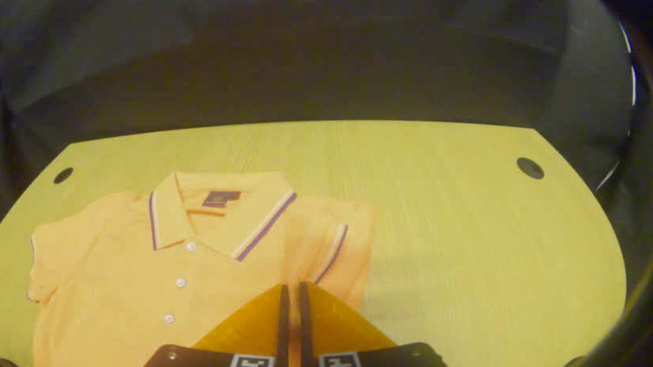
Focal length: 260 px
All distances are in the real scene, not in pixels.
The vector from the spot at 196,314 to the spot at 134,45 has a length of 42.5 cm.
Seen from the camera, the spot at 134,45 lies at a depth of 25.2 cm.
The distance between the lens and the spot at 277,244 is 21.9 cm.
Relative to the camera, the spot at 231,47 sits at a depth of 28.8 cm.
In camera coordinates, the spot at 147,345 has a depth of 12.4 cm.
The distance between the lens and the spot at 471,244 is 21.6 cm.
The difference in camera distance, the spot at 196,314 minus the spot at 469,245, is -5.8 cm.
